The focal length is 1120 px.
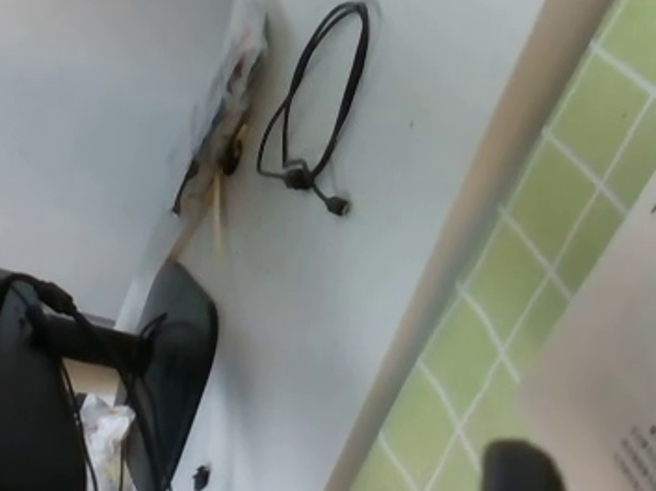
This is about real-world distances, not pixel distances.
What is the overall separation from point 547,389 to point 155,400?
0.533m

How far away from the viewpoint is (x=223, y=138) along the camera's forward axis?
903mm

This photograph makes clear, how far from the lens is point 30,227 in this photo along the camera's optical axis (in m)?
1.464

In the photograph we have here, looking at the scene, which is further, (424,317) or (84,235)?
(84,235)

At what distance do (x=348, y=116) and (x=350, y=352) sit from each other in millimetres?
174

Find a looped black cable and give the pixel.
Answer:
[314, 114]

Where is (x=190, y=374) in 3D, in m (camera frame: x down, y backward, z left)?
(0.094, -0.819, 0.100)

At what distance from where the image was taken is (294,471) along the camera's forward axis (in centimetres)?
63.5

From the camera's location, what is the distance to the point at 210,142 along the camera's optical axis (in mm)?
901

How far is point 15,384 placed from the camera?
0.771 meters

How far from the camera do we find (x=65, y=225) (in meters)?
1.472

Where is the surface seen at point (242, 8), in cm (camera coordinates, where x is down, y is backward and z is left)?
(-20.4, -96.7, 7.4)

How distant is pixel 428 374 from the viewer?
50.4 cm

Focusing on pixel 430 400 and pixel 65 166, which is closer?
pixel 430 400

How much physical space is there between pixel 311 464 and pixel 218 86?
16.00 inches

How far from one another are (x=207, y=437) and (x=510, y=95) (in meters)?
0.368

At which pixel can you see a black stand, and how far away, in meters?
(181,356), 0.845 meters

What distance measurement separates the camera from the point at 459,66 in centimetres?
58.8

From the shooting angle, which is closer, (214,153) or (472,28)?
(472,28)
